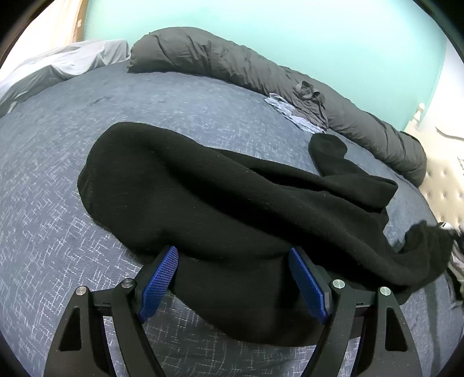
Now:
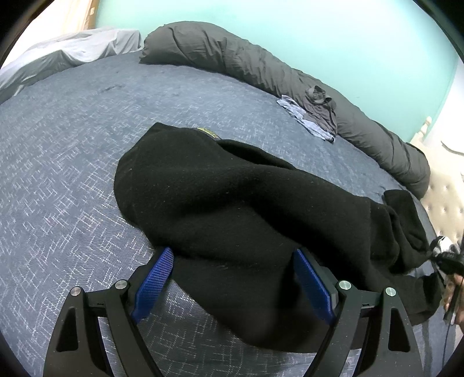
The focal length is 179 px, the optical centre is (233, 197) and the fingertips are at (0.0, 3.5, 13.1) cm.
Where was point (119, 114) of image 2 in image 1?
[107, 125]
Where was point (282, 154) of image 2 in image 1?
[268, 151]
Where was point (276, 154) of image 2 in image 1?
[261, 152]
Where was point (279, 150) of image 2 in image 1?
[264, 147]
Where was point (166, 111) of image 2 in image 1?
[151, 119]
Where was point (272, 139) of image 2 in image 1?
[257, 137]
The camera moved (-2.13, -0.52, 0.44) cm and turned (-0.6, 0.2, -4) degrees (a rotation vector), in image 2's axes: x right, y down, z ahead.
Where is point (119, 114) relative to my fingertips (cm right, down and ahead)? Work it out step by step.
Match in image 1: (107, 125)
Lens distortion: too large to triangulate
Depth by eye ≈ 22.5 cm
Right of the camera ≈ -18.4 cm
Down from the camera ≈ -13.4 cm
From the fingertips = (right, down, depth) - fingertips = (-18.4, -13.4, 22.5) - (0.0, 3.5, 13.1) = (-18.4, -16.9, 9.4) cm
Between the fingers? no
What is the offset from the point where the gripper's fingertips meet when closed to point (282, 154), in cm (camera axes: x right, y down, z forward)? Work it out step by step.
Match in image 1: (268, 151)
Lens distortion: too large to triangulate
Depth by eye ≈ 31.5 cm
Right of the camera ≈ 9.1 cm
Down from the camera ≈ -8.0 cm
From the fingertips = (right, down, depth) - fingertips = (9.1, -8.0, 31.5) - (0.0, 3.5, 13.1) = (9.1, -11.5, 18.4) cm
Between the fingers? no
